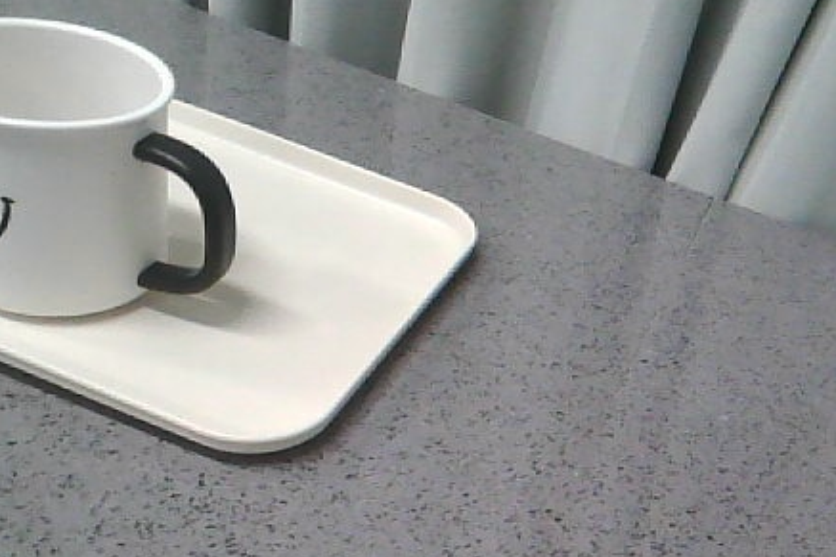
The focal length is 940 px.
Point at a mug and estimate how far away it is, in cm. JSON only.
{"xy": [48, 152], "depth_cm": 32.9}
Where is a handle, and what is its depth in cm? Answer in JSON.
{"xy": [159, 148], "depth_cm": 34.8}
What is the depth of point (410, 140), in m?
0.578
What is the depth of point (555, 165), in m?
0.596
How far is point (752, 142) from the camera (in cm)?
60.2
